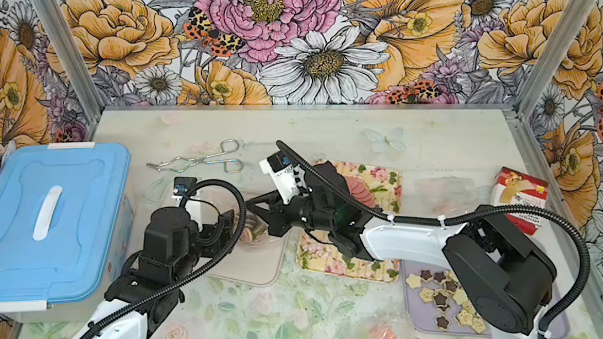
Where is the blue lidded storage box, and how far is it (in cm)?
(51, 239), 78.4 cm
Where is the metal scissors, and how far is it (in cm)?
(232, 165), 112.2 cm
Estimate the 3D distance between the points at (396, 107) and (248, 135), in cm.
43.4
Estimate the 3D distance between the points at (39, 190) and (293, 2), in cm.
66.4
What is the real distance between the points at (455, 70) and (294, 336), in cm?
78.7
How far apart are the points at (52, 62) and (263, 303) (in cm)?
74.3
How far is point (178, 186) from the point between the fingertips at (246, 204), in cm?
19.1
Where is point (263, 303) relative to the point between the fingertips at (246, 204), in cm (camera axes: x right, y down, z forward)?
3.2, 19.9, 1.2
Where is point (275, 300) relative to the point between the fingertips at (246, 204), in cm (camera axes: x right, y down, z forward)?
5.6, 19.4, 1.4
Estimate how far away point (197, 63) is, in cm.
117.7
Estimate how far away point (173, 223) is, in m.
0.643
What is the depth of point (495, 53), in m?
1.155
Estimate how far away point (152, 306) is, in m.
0.591
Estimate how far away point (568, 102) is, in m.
1.092
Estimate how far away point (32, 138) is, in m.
0.986
